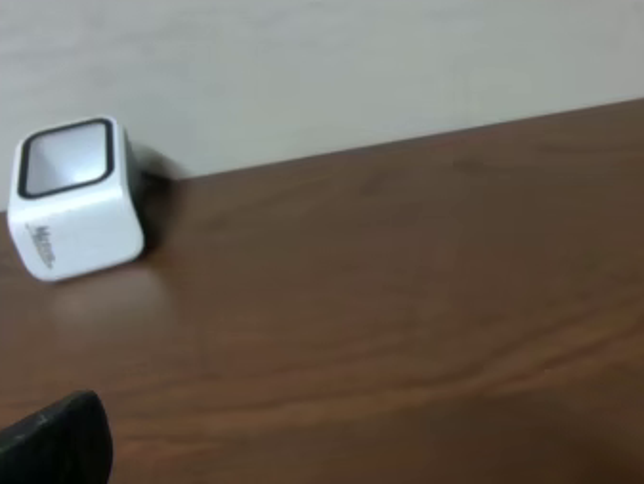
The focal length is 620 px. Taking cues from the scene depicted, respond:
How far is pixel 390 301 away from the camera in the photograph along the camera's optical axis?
406 mm

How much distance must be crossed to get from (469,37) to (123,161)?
1.066 feet

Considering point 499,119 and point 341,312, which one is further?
point 499,119

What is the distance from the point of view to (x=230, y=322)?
16.79 inches

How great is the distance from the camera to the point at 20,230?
499 millimetres

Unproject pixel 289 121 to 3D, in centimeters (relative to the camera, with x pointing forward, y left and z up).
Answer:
(61.5, 3.0, 11.8)

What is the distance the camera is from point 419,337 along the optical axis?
1.210 feet

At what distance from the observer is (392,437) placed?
0.312 meters

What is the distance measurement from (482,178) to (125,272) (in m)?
0.299

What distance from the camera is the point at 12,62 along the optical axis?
0.596 meters

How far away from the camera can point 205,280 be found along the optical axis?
18.82 inches

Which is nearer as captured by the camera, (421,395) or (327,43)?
(421,395)

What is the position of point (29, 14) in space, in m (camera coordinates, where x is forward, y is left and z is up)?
(0.573, 0.251, 0.198)

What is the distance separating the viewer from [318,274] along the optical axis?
1.482ft

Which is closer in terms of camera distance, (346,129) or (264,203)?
(264,203)

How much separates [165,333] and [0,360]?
11.1 cm

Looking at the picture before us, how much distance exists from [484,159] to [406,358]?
0.842 ft
